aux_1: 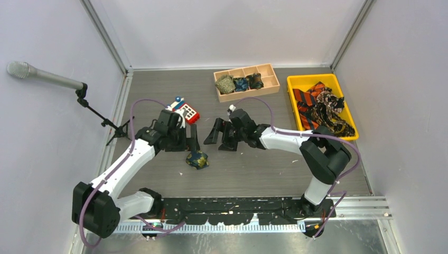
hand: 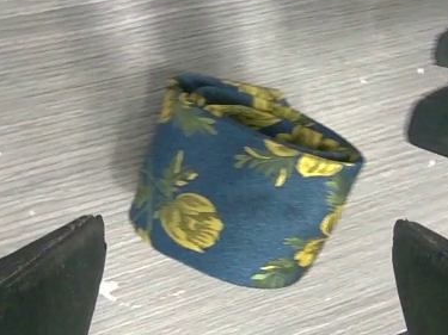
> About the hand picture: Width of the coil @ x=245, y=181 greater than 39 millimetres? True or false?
True
